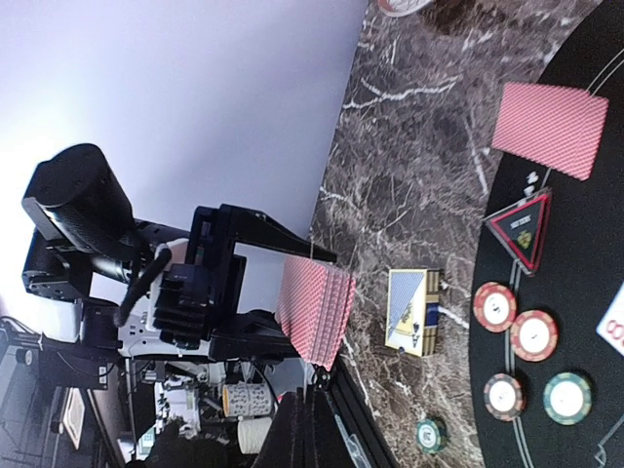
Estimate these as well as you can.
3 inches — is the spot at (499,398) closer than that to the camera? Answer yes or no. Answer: no
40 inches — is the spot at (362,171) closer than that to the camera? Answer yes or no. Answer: yes
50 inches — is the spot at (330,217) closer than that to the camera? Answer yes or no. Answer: yes
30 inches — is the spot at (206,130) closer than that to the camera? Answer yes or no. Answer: yes
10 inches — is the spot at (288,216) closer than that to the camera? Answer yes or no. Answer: no
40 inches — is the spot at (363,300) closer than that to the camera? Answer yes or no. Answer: yes
